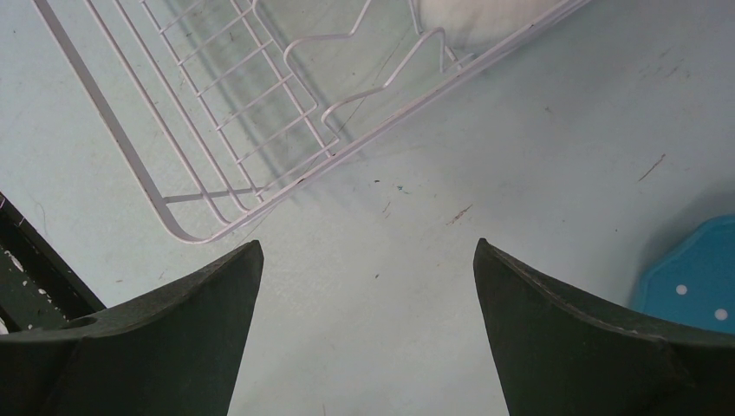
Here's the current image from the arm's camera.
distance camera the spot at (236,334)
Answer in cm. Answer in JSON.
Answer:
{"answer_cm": 11.9}
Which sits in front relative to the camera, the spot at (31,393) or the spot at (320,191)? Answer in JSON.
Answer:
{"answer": "spot at (31,393)"}
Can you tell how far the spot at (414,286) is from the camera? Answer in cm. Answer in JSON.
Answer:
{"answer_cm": 28.8}
